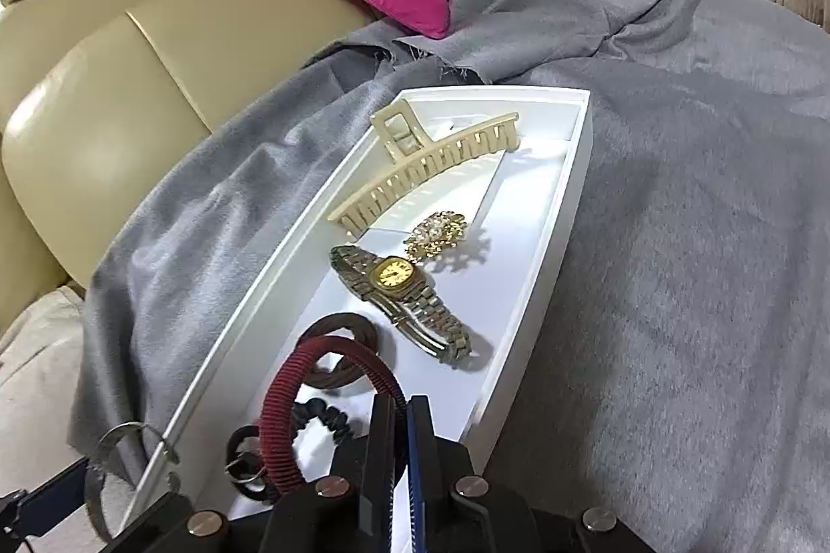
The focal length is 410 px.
Query: Measured from the camera's view, what's the offset of the grey cloth @ 722,380 from the watch @ 393,283 in left/right, up/down and forward/back?
A. 14.6 cm right / 4.4 cm up / 7.1 cm back
B. 14.6 cm left / 4.4 cm down / 7.1 cm back
C. 14.6 cm right / 4.4 cm down / 7.1 cm back
D. 14.6 cm left / 4.4 cm up / 7.1 cm back
Result: C
Query: what move in the camera's directions, left/right, up/down and forward/back, gets the grey cloth @ 722,380 to where the white tray @ 500,283 is?
A. 9.3 cm left / 4.4 cm down / 6.2 cm forward
B. 9.3 cm right / 4.4 cm down / 6.2 cm forward
C. 9.3 cm right / 4.4 cm up / 6.2 cm forward
D. 9.3 cm left / 4.4 cm up / 6.2 cm forward
Result: D
Query: Is the watch @ 393,283 narrower than 1.4 cm or not?
A. Yes
B. No
Result: B
